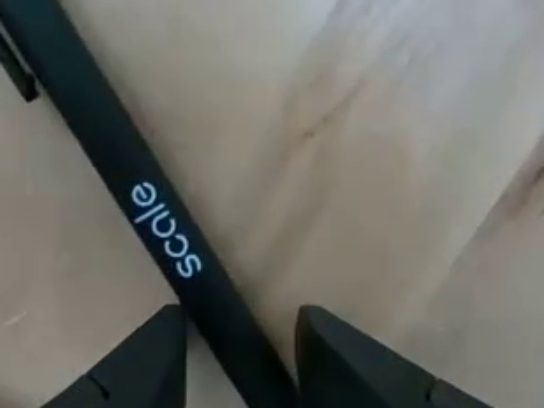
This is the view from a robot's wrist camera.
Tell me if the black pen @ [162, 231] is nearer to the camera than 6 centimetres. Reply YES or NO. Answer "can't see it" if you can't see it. NO.
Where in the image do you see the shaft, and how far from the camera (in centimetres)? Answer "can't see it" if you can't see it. [231, 336], 10.0 centimetres
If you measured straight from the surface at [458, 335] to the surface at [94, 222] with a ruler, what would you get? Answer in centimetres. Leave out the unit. 6.9
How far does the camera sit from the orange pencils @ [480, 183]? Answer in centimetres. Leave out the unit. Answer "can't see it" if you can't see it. can't see it
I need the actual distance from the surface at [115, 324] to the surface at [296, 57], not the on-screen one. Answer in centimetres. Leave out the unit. 5.6
